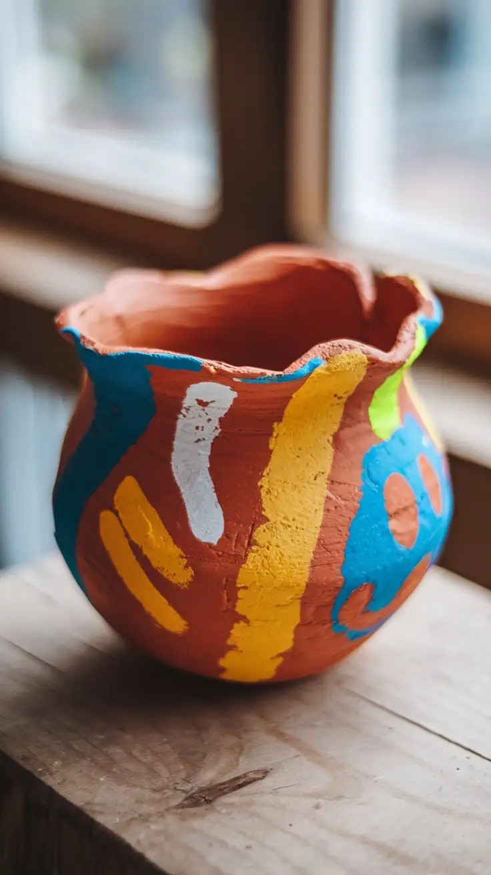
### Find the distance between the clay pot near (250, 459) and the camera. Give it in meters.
0.504 meters

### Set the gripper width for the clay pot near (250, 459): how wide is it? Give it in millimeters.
135 millimeters

